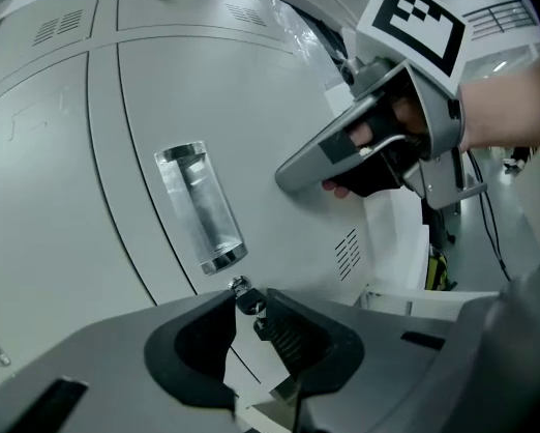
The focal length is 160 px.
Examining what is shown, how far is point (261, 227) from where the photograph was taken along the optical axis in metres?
0.150

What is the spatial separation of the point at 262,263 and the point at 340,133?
0.420 feet

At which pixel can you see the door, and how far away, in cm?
(262, 106), 15.8 cm

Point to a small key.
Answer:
(248, 300)

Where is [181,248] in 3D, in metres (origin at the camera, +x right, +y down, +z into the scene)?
(-0.068, 0.025, 0.109)

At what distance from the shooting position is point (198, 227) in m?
0.117

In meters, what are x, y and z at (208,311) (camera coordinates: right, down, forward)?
(-0.029, 0.048, 0.067)

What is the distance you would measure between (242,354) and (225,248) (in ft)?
0.398

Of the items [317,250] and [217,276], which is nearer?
[217,276]

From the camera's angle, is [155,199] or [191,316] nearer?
[191,316]

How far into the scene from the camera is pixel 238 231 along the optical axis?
137 mm

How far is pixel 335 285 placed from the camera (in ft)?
0.724

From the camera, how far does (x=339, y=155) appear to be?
0.346 feet

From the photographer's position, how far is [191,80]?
0.370 ft

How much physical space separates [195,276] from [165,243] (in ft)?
0.116

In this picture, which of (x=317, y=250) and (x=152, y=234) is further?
(x=317, y=250)

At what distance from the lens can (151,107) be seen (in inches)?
3.70

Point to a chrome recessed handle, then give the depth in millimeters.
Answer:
[198, 206], 118 millimeters

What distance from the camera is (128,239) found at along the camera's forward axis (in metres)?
0.087

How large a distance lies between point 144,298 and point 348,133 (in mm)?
192
